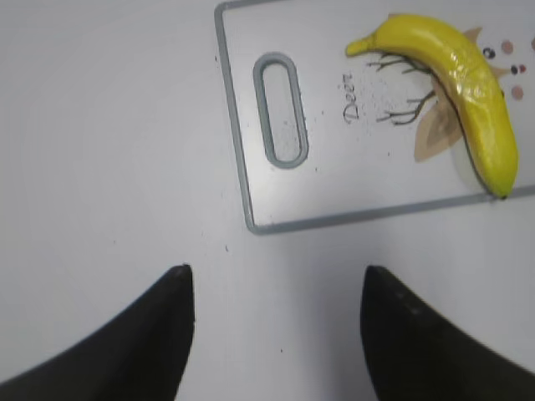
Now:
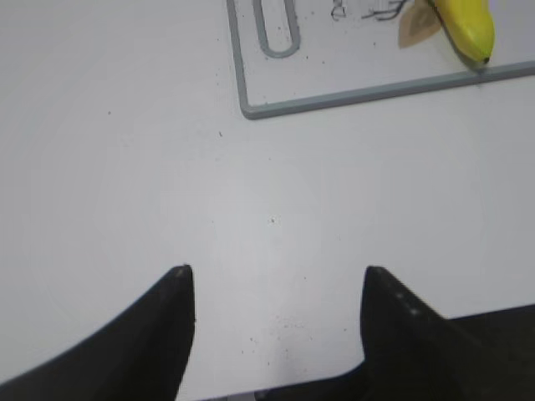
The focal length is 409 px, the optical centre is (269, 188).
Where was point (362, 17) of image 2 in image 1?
[377, 120]
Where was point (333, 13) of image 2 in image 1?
[345, 113]
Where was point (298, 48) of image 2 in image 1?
[306, 157]
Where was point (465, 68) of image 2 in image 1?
[481, 188]
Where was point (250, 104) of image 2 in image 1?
[256, 223]
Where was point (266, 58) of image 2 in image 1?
[272, 169]
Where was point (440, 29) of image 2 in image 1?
[461, 139]
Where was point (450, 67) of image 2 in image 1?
[465, 186]
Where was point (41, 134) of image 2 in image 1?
[45, 251]
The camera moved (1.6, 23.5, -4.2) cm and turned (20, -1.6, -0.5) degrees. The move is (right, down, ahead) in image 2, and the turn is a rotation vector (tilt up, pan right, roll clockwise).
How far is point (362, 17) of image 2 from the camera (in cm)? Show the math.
Same point in image 1: (377, 120)
Lens distortion: small
Without the rotation = (377, 120) rotated by (-20, 1.6, 0.5) degrees = (390, 265)
Shift in y = 265 - 17 = 248 px
Pixels from centre = 265 - 188 = 77 px
Depth = (focal length * move down - pixels from centre * move ahead) / shift = (409 * 23.5 - 77 * (-4.2)) / 248 = (9611.5 - (-323.4)) / 248 = 9934.9 / 248 = 40.1 cm
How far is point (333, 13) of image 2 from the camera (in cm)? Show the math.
Same point in image 1: (345, 113)
Lens distortion: small
Without the rotation = (345, 113) rotated by (-20, 1.6, 0.5) degrees = (357, 258)
Shift in y = 258 - 13 = 245 px
Pixels from centre = 258 - 188 = 70 px
Depth = (focal length * move down - pixels from centre * move ahead) / shift = (409 * 23.5 - 70 * (-4.2)) / 245 = (9611.5 - (-294)) / 245 = 9905.5 / 245 = 40.4 cm
